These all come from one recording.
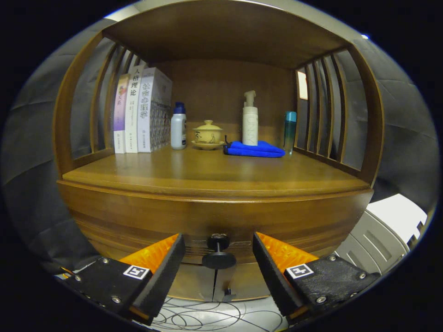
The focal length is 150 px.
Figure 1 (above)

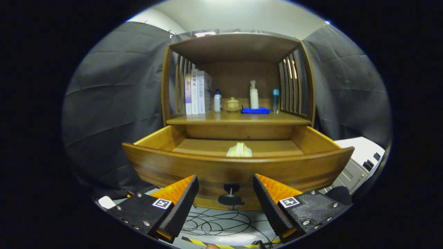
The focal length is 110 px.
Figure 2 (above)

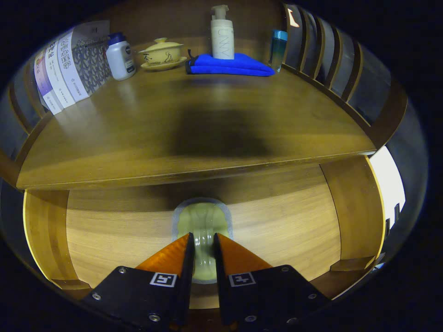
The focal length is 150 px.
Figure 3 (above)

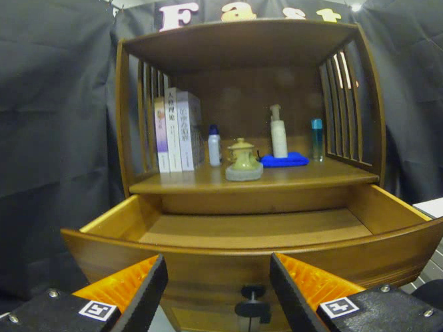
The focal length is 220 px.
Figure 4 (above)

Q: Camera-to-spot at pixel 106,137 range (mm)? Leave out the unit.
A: 994
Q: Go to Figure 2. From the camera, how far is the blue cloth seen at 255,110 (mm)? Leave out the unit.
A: 508
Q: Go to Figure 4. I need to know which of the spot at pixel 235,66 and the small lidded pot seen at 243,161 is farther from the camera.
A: spot at pixel 235,66
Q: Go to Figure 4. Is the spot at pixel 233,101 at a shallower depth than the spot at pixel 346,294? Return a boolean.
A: false
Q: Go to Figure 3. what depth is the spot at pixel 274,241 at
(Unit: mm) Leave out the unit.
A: 177
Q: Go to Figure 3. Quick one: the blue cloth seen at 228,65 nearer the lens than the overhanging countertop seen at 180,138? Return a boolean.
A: false
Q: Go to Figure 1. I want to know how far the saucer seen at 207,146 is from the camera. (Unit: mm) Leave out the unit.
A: 370
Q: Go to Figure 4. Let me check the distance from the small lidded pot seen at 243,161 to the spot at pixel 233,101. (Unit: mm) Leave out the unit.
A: 350
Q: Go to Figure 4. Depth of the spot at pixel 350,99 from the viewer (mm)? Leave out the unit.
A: 468
